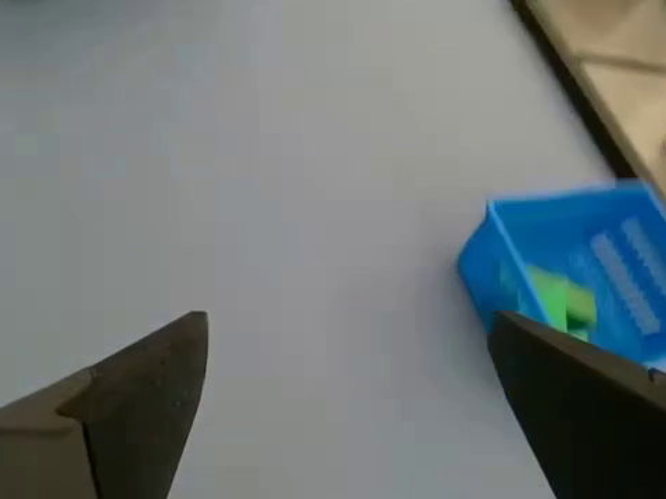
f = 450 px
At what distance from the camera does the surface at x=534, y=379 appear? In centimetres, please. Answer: roughly 9.0 cm
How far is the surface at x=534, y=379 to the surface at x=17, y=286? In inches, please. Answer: roughly 8.5 in
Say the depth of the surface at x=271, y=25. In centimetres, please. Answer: roughly 34.9 cm
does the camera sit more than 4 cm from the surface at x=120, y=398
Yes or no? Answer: yes
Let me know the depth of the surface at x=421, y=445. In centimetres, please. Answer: roughly 23.5 cm
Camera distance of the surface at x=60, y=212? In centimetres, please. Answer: roughly 22.2 cm
